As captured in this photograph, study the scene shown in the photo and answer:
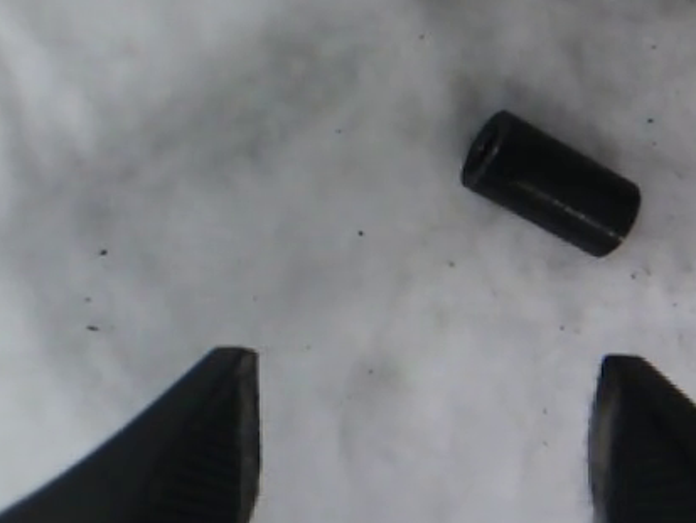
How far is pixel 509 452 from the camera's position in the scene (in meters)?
0.194

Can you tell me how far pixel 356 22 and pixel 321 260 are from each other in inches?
1.96

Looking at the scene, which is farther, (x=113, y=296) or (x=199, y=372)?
(x=113, y=296)

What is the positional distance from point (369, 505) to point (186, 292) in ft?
0.214

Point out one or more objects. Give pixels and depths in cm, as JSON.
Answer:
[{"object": "short black cylindrical sleeve", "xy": [550, 183], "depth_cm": 15.7}, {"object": "white bench", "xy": [133, 124], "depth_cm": 16.5}]

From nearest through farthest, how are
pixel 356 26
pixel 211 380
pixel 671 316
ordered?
pixel 211 380 → pixel 356 26 → pixel 671 316

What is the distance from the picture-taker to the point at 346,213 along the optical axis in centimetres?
17.3

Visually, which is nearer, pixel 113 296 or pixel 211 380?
pixel 211 380

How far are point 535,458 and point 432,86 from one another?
0.295 feet

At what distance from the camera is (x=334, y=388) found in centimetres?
18.6

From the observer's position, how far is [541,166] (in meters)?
0.157

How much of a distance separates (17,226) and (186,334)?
1.55 inches

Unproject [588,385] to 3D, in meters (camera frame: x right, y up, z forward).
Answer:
(0.055, -0.028, 0.190)

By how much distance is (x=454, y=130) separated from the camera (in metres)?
0.168

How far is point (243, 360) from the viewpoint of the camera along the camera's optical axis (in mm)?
112

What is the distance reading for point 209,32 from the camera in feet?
0.525

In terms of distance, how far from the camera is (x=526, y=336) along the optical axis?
18.5cm

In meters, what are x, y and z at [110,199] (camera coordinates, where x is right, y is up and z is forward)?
(-0.047, 0.012, 0.170)
